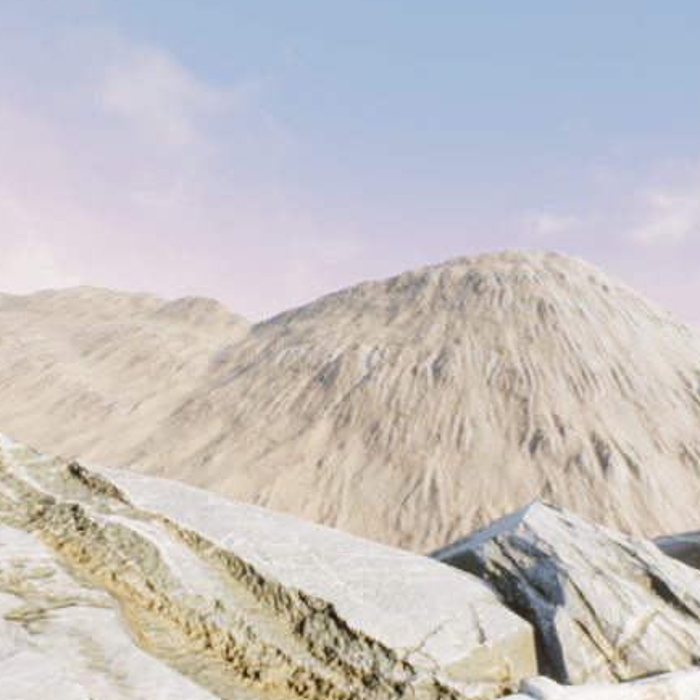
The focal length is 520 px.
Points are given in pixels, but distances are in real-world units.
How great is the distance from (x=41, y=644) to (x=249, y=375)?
61906mm

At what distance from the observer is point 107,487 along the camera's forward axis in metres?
13.6

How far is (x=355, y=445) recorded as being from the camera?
50.9 metres

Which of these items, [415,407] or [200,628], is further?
[415,407]

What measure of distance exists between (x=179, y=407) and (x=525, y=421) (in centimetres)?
4119

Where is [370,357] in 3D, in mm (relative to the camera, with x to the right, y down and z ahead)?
(2680, 1128, 66387)

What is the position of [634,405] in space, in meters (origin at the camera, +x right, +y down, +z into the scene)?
(30.85, 6.18, 55.00)

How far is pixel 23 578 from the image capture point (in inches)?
393

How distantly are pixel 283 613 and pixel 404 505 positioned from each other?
104 feet

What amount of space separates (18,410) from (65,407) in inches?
186

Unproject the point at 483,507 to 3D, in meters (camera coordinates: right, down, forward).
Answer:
(10.68, 12.68, 40.92)

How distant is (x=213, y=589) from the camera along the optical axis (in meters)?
11.7

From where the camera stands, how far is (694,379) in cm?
6212

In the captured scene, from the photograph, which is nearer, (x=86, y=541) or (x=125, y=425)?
(x=86, y=541)

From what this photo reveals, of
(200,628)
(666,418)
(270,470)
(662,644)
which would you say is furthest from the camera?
(666,418)

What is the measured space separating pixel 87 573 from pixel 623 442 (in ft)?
161

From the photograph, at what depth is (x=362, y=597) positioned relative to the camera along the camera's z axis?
1287 centimetres

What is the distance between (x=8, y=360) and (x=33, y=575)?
76347 mm

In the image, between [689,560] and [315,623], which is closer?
[315,623]

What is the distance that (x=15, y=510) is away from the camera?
12.3 meters

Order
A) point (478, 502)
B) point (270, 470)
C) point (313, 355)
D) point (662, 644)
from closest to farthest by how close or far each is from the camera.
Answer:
point (662, 644)
point (478, 502)
point (270, 470)
point (313, 355)

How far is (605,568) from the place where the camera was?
1681 centimetres

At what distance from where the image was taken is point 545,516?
20.9 metres
